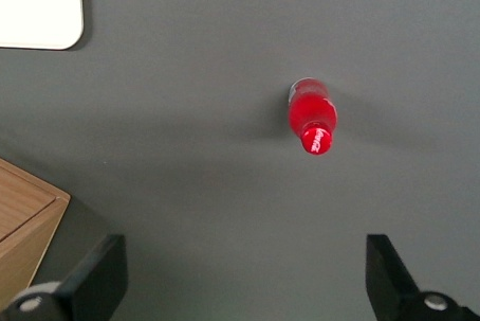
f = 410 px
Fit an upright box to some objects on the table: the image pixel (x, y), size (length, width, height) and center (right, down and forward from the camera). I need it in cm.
- red bottle: [312, 116], [4.5, 4.0, 19.1], [7.8, -6.0, 45.0] cm

